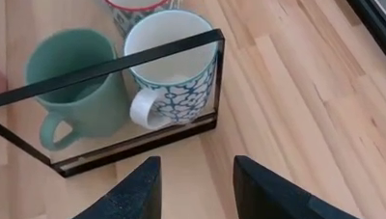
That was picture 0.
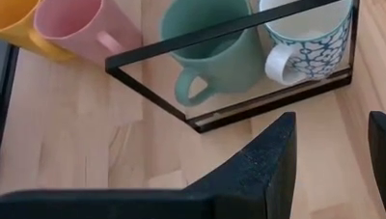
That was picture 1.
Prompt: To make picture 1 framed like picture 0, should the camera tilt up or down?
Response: Up.

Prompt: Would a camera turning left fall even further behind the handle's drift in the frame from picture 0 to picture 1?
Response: Yes.

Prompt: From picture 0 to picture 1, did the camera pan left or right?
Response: Left.

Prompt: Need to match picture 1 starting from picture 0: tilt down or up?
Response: Down.

